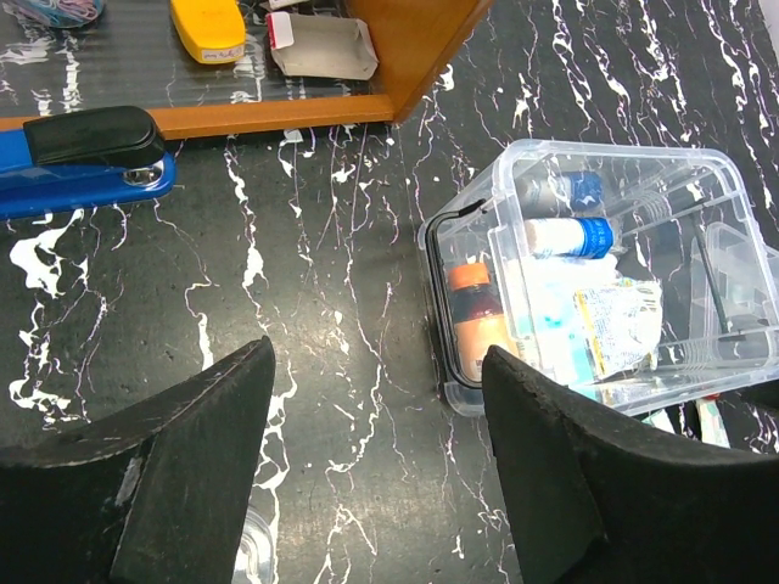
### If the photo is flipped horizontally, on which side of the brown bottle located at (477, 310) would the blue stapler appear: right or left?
right

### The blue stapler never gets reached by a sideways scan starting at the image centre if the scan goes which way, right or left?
right

